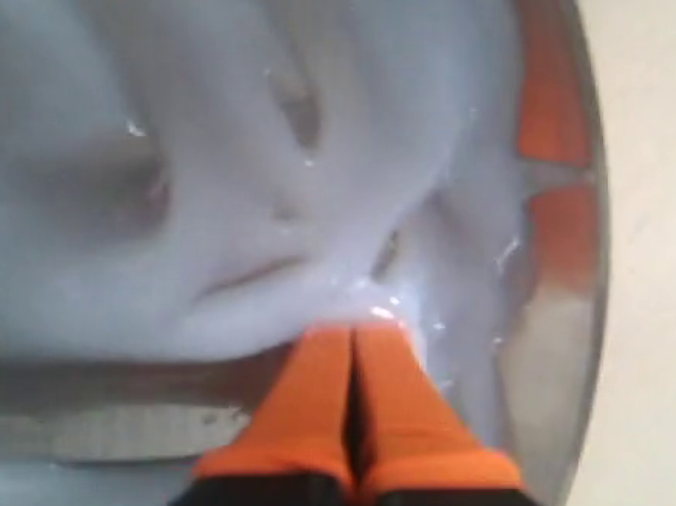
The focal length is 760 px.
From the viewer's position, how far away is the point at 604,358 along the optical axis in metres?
0.158

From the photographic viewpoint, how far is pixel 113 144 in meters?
0.105

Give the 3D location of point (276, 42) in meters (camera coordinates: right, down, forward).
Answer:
(-0.009, -0.030, 0.107)

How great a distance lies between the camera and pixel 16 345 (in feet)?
0.354

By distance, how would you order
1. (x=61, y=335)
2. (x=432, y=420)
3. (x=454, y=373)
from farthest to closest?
(x=454, y=373) > (x=61, y=335) > (x=432, y=420)

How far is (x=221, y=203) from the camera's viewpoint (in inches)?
4.40

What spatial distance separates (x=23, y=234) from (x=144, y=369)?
0.026 m

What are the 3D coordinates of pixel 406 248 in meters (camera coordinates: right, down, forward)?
(0.011, -0.001, 0.124)

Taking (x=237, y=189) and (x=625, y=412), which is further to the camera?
(x=625, y=412)

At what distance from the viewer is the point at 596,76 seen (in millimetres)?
128

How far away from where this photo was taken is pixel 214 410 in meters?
0.120

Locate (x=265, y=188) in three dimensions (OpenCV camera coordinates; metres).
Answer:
(-0.011, -0.010, 0.113)

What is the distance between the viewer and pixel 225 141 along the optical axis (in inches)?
4.30

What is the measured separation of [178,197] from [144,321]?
0.019 m

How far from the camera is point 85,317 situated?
0.110 meters

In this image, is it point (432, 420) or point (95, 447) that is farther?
point (95, 447)

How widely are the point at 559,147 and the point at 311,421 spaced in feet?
0.224

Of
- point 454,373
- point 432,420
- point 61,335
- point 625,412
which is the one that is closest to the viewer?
point 432,420

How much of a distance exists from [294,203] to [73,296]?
3.4 centimetres

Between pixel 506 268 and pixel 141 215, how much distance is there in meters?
0.063

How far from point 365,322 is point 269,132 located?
0.033 metres

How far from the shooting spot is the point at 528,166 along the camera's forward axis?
0.422ft

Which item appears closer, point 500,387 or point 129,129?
point 129,129
